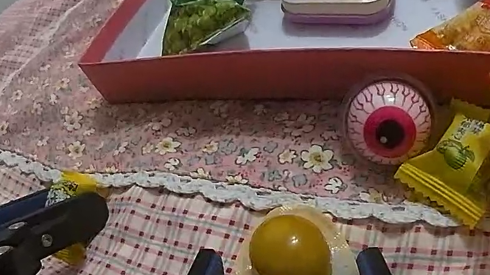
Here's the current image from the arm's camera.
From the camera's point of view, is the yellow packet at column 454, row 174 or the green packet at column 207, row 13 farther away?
The green packet

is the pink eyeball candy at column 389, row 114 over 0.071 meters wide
No

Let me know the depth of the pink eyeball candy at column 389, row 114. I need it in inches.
4.7 inches

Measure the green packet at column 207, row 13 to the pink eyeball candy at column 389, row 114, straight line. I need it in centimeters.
11.2 centimeters

